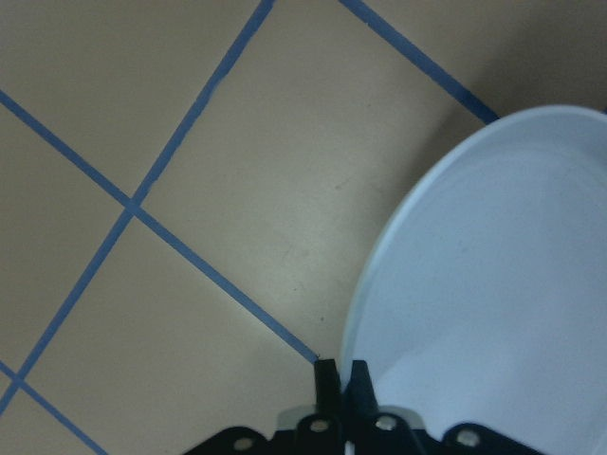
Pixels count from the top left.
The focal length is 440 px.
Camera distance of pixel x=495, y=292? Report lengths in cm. 20.2 centimeters.
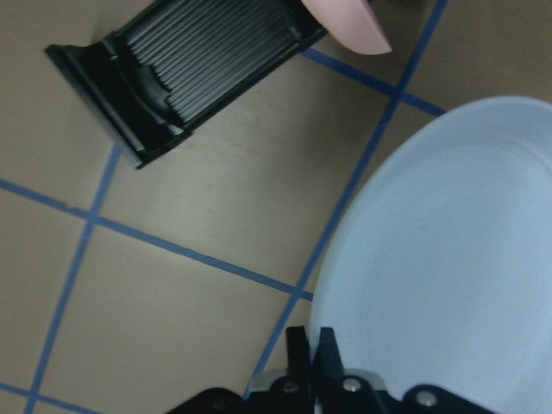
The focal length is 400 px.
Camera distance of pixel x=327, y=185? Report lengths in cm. 43.2 centimeters.
